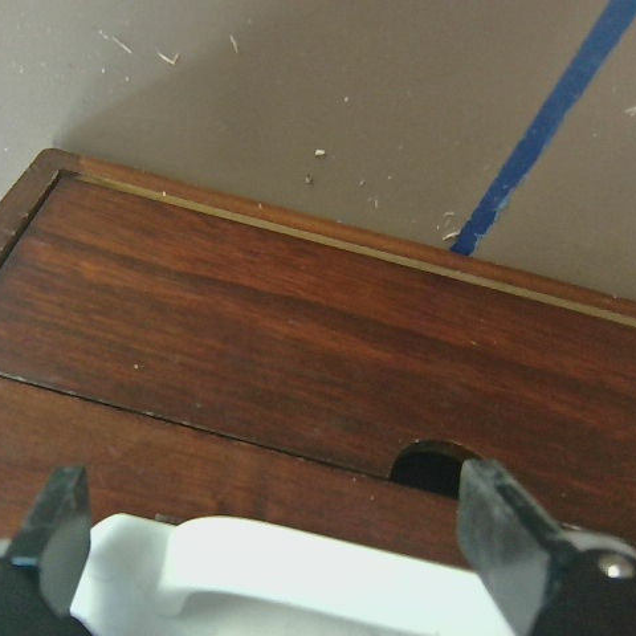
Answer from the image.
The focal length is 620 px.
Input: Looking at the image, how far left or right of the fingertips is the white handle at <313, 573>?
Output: Roughly 0.013 meters to the right.
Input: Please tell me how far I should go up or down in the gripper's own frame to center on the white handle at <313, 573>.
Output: It's 0.041 meters down in the gripper's frame.
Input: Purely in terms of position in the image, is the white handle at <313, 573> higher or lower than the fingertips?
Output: In the image, the white handle at <313, 573> appears lower than the fingertips.
